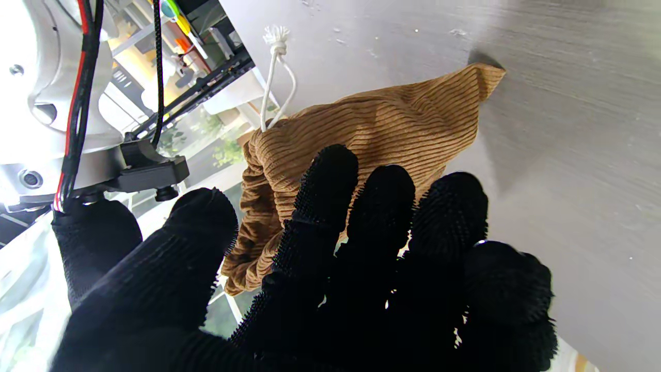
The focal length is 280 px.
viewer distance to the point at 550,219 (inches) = 11.2
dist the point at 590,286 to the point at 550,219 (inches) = 3.6
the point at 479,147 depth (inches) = 11.9
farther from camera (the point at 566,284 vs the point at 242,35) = point at 242,35
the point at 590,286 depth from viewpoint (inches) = 11.7
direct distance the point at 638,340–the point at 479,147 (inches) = 10.3
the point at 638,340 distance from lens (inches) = 11.3
